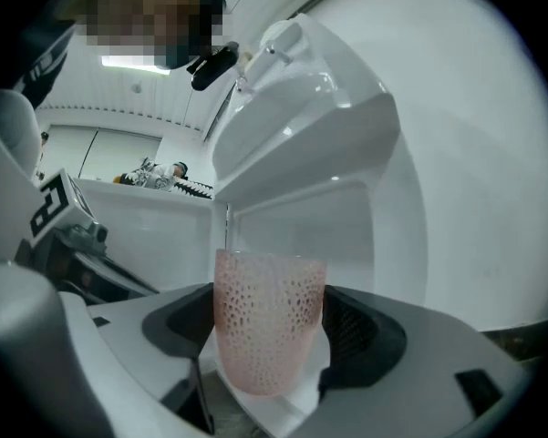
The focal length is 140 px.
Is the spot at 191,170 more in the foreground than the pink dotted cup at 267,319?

No.

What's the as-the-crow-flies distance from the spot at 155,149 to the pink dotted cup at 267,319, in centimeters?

384.4 cm.

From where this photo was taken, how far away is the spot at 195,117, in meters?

2.130 m.

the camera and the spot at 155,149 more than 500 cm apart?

No.

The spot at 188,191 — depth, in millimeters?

468 mm.

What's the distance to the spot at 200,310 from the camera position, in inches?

2.4 in.

